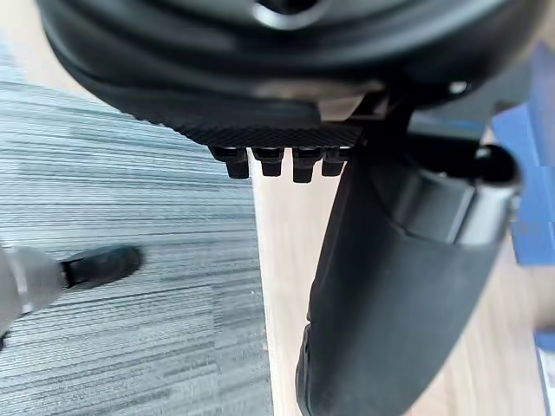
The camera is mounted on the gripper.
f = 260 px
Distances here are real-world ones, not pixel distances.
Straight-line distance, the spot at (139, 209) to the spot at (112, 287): 16.0 centimeters.
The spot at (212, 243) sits 59.5 centimeters from the camera.
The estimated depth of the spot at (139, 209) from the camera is 54.2 centimeters.
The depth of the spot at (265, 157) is 10.7 centimeters.
